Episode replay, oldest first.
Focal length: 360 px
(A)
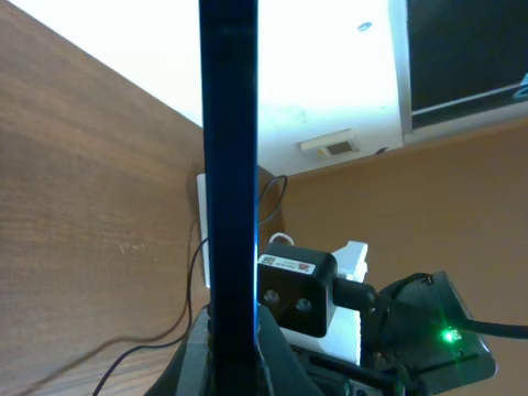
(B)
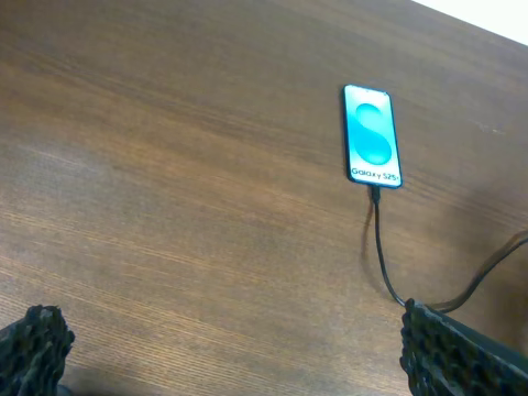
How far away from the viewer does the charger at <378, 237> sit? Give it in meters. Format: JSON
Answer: {"estimate_m": 0.450}
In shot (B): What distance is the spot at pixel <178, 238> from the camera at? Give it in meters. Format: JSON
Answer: {"estimate_m": 0.375}
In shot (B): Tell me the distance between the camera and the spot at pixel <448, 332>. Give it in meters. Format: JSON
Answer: {"estimate_m": 0.081}
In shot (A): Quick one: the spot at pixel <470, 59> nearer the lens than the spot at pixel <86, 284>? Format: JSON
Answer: {"estimate": false}
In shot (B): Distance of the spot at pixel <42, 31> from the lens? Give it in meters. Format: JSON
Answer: {"estimate_m": 0.423}
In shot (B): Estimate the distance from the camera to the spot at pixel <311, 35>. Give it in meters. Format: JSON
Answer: {"estimate_m": 0.559}
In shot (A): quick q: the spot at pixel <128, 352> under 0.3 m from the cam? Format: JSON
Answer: {"estimate": false}
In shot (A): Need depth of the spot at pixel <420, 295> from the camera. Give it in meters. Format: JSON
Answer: {"estimate_m": 0.250}
